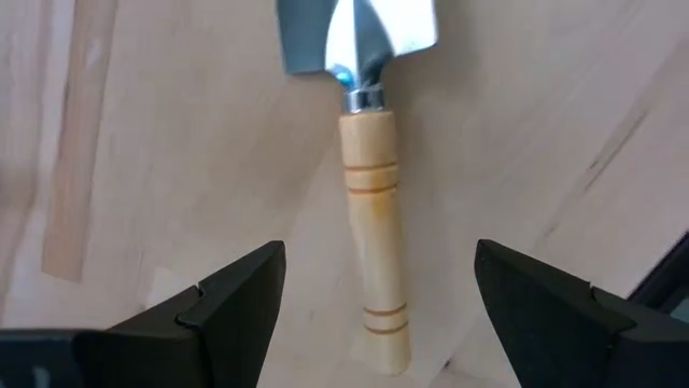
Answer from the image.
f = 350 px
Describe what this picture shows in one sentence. A small metal trowel with a light wooden handle lies on a pale wood surface, with two black gripper fingers in the foreground.
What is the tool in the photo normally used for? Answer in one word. digging
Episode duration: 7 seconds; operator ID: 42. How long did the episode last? 7 seconds
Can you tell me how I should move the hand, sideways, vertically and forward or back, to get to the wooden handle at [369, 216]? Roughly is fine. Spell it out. zero centimetres to the left; one centimetre up; one centimetre forward
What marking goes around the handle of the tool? thin brown rings
